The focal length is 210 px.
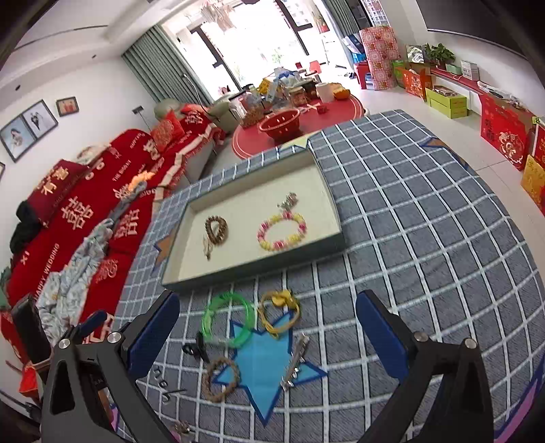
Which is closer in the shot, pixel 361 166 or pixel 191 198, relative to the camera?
pixel 361 166

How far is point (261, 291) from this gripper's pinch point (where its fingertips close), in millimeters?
134

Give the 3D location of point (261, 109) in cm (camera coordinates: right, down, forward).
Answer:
(-3.2, -72.9, 109.2)

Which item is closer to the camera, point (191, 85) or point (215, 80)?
point (191, 85)

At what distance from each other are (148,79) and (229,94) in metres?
1.46

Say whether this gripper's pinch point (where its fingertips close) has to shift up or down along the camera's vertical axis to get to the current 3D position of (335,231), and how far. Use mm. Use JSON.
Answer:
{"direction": "up", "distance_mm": 38}

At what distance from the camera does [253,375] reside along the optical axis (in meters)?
0.19

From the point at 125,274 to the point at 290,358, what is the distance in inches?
37.48

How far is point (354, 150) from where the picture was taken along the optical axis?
13.67 inches

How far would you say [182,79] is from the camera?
7.937ft

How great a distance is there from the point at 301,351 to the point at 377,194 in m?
0.23

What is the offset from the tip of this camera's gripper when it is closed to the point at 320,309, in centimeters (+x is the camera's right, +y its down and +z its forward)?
(5.6, 4.6, 7.9)

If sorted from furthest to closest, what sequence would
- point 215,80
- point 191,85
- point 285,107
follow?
point 215,80, point 191,85, point 285,107

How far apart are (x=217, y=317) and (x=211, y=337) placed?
0.106ft

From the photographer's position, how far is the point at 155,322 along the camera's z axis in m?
0.08

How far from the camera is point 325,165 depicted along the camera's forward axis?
0.36m

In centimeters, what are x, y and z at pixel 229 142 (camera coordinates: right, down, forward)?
(-45.5, -110.7, 238.1)

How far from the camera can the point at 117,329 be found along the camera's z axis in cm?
34.7

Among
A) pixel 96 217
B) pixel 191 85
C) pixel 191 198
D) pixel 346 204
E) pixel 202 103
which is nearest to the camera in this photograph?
pixel 346 204

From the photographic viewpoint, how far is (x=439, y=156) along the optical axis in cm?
24.0

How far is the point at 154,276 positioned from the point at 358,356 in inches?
15.90

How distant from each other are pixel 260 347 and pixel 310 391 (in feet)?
0.25

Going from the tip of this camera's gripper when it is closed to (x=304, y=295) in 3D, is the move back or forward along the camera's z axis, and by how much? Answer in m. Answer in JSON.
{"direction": "forward", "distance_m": 0.098}

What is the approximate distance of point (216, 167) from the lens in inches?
80.18

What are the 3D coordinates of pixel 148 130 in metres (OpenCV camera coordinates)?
(-1.672, -1.452, 2.368)

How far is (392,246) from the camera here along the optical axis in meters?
0.21
